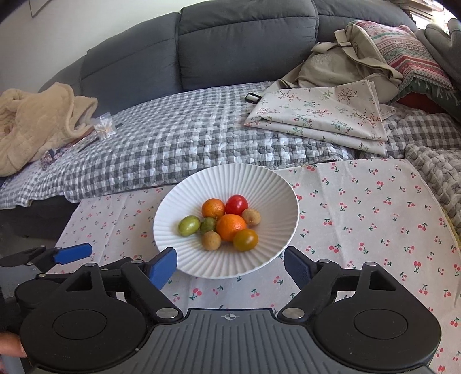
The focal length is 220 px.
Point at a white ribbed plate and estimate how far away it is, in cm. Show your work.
Location: (268, 192)
Edges: (154, 238), (298, 204)
Apparent size = √((298 - 154)² + (238 - 204)²) = 148 px
Actual size ≈ 20.9 cm
Depth = focal length · actual size / apparent size = 220 · 20.9 / 148 = 31.1 cm
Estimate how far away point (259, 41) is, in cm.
64.3
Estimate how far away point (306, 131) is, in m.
0.394
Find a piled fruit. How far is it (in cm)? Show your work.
Location: (226, 222)
Edges: (180, 221), (258, 224)
Apparent size = √((258 - 180)² + (224 - 221)²) = 78 px
Actual size ≈ 11.2 cm
Depth = focal length · actual size / apparent size = 220 · 11.2 / 78 = 31.6 cm
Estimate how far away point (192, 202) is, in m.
0.358
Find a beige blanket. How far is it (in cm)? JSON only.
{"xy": [63, 120], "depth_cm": 76.3}
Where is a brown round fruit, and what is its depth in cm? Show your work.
Location: (252, 216)
Edges: (246, 209), (257, 224)
Apparent size = √((257 - 246)² + (224 - 209)²) = 19 px
Actual size ≈ 2.7 cm
Depth = focal length · actual size / apparent size = 220 · 2.7 / 19 = 31.3 cm
